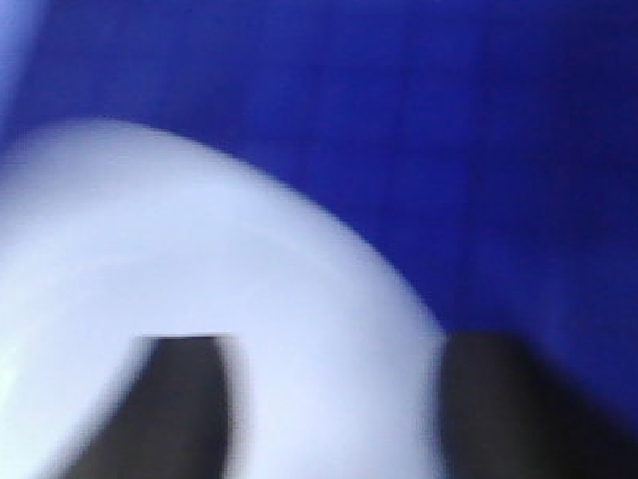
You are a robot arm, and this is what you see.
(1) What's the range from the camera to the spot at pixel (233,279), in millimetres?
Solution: roughly 255 mm
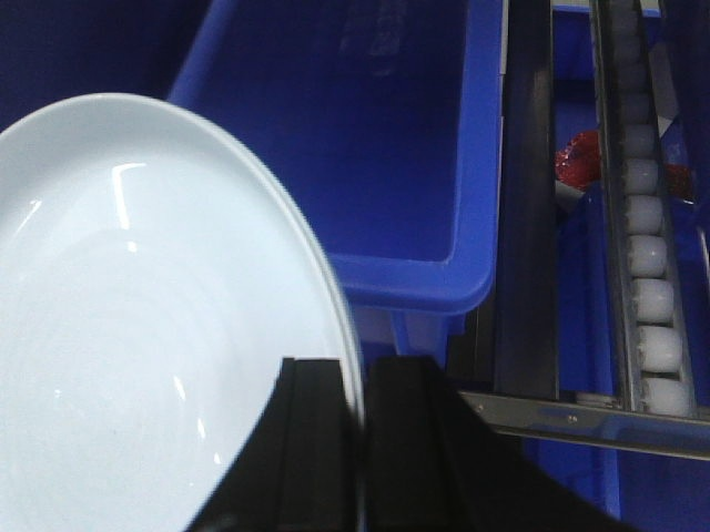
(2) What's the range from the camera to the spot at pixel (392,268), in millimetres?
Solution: roughly 227 mm
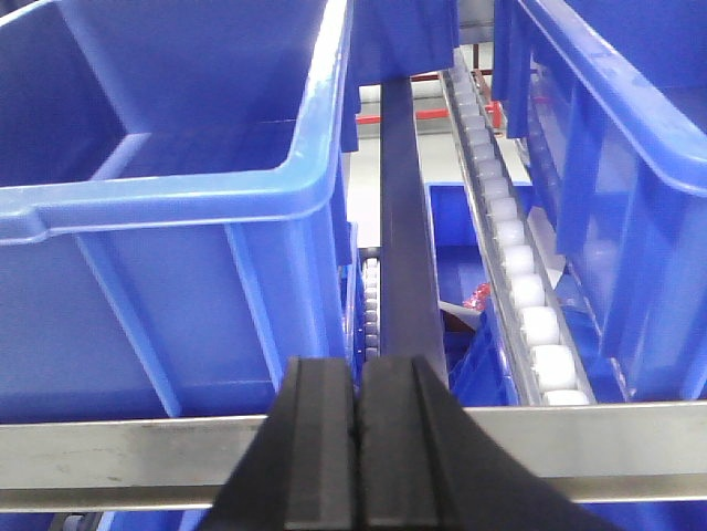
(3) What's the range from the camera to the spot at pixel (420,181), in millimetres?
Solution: roughly 497 mm
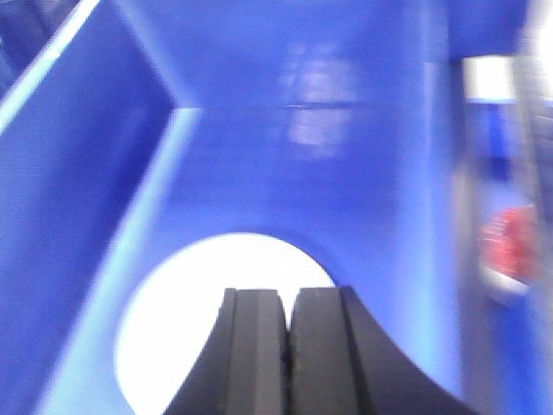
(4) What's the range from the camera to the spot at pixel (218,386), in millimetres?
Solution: roughly 85 mm
